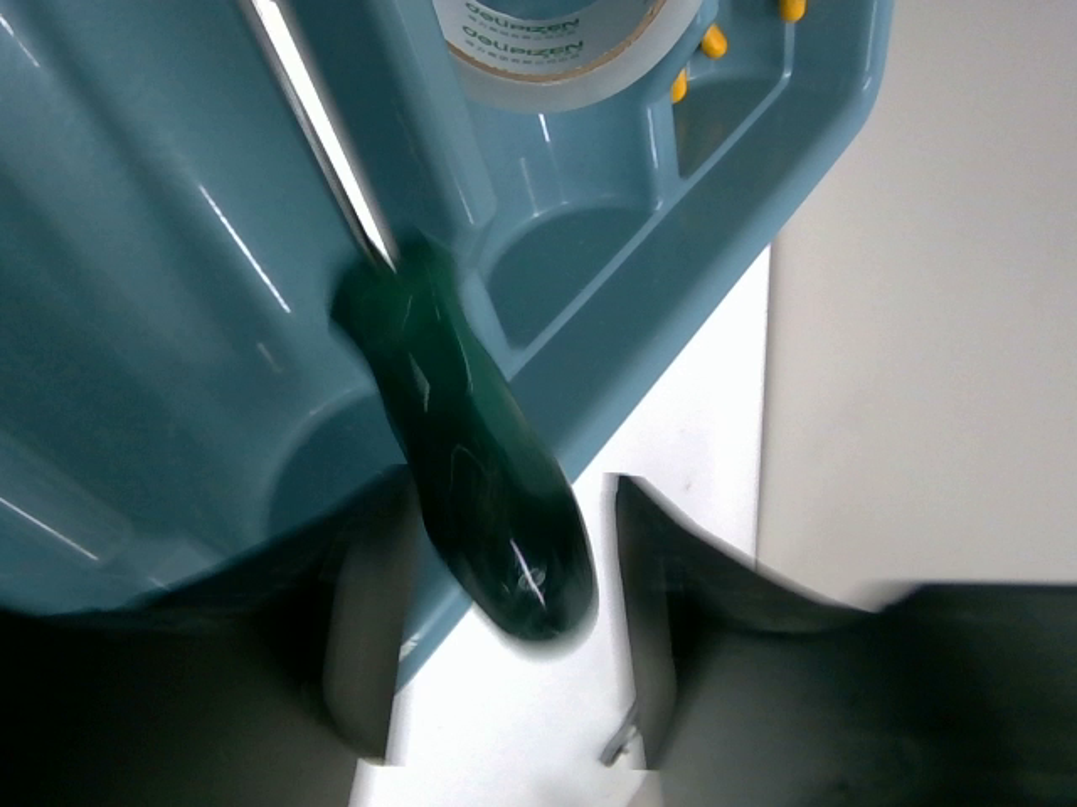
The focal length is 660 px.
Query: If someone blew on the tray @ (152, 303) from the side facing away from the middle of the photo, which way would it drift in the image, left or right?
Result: Right.
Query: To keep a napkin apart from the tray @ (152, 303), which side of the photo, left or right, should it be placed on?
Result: Right.
